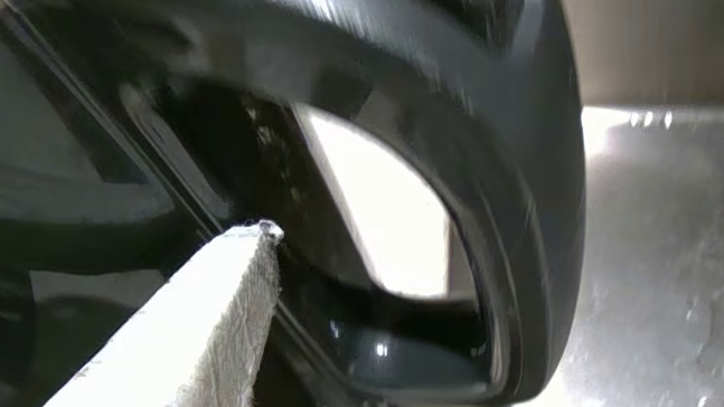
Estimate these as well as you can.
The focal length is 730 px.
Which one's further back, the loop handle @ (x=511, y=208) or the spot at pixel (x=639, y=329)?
spot at pixel (x=639, y=329)
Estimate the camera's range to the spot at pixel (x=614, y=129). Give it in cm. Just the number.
56
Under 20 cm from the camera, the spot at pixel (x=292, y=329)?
yes
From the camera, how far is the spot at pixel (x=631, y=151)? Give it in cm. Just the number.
55
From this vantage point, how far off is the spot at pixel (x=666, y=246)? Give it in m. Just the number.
0.51
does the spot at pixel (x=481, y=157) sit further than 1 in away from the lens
yes
